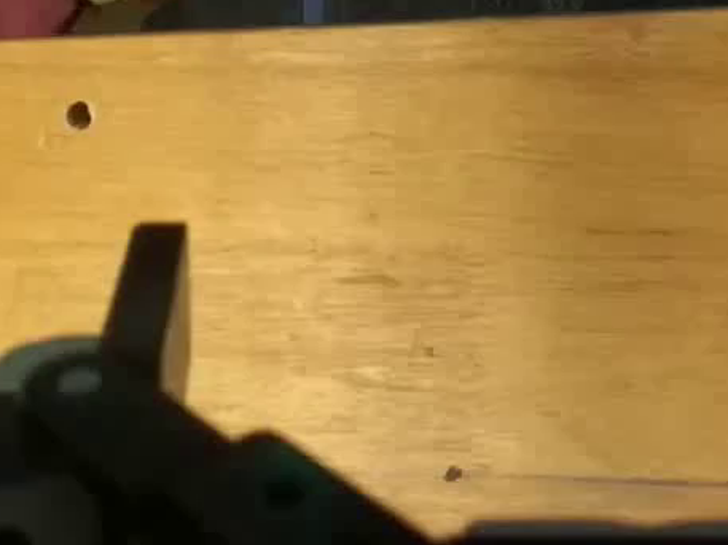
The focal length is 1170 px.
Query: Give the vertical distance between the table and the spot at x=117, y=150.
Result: around 0.0 cm
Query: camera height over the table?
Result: around 35.6 cm
